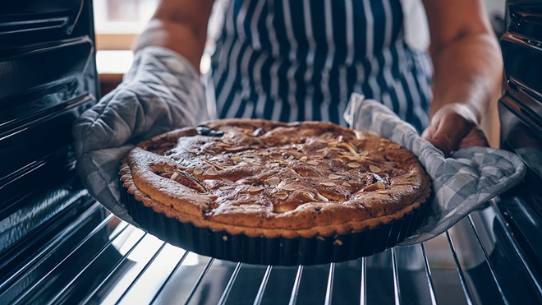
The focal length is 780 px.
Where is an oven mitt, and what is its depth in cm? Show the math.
Location: (444, 173)
Opposite edges: (347, 108), (490, 198)
Apparent span = √((490 - 347)² + (198 - 108)²) = 169 px
Real span ≈ 15.9 cm
Depth = focal length · real span / apparent span = 780 · 15.9 / 169 = 73.4 cm
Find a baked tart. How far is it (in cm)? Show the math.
Location: (275, 191)
Opposite edges: (122, 183), (428, 196)
Apparent span = √((428 - 122)² + (196 - 183)²) = 306 px
Real span ≈ 27.6 cm
Depth = focal length · real span / apparent span = 780 · 27.6 / 306 = 70.4 cm
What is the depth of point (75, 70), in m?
0.771
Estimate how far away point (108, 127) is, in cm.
76.9
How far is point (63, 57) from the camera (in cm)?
74.4
